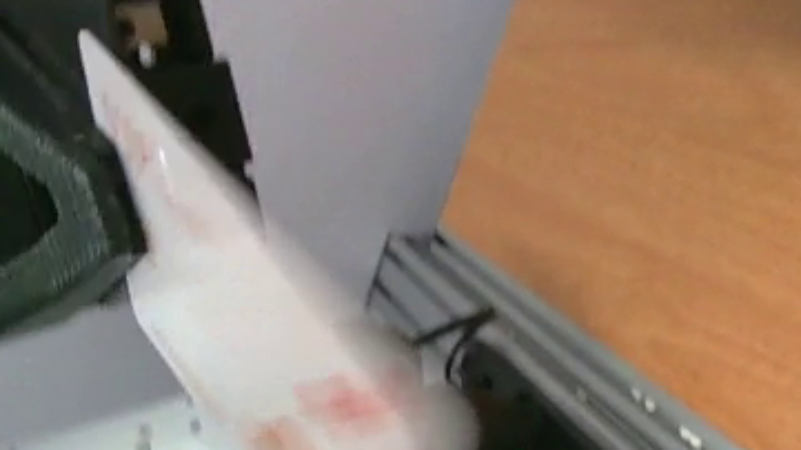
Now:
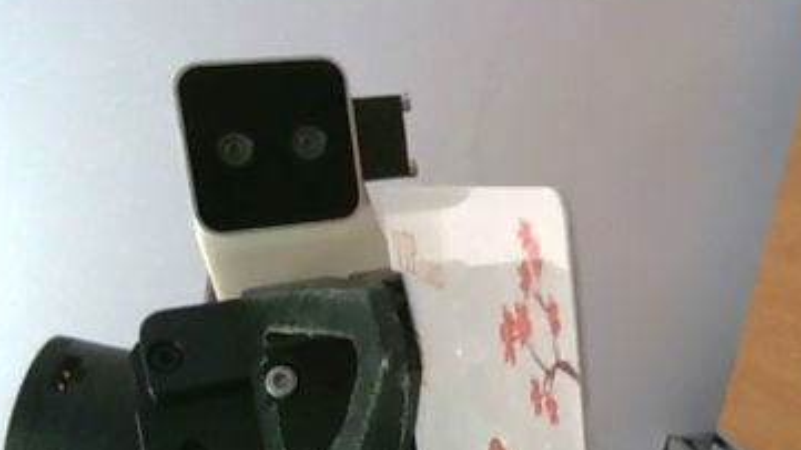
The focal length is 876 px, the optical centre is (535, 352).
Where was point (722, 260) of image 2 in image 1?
[455, 59]
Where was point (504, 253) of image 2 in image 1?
moved
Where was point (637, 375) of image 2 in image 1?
[362, 168]
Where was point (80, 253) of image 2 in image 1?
out of view
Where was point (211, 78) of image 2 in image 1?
moved
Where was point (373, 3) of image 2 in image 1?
out of view
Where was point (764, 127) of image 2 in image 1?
out of view
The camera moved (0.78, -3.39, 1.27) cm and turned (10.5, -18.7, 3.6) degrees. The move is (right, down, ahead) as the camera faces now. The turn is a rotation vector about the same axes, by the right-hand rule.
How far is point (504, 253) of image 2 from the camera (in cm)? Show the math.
Match in image 1: it moved, so can't triangulate
Depth ≈ 9.2 cm
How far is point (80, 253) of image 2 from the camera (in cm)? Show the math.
Match in image 1: out of view, so can't triangulate
Depth ≈ 62.9 cm
